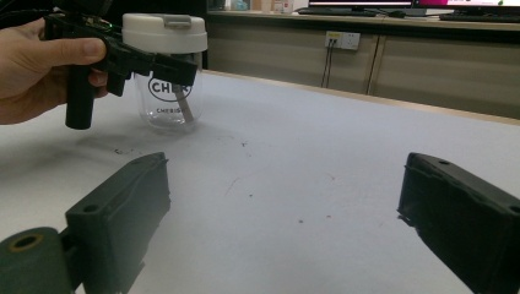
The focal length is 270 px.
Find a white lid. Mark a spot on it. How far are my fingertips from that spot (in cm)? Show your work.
Where the fingertips would meet: pixel (280, 162), depth ≈ 11.2 cm
White lid: pixel (168, 33), depth ≈ 24.4 cm
Forward = object depth − fingertip depth = 24.4 − 11.2 = 13.2 cm
Right of the fingertips ≈ -9.2 cm
Down from the fingertips ≈ -11.0 cm
Total distance = √(forward² + right² + down²) = √(13.2² + (-9.2)² + (-11.0)²) = 19.5 cm
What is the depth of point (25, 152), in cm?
27.2
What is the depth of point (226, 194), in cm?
22.0
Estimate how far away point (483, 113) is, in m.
1.244
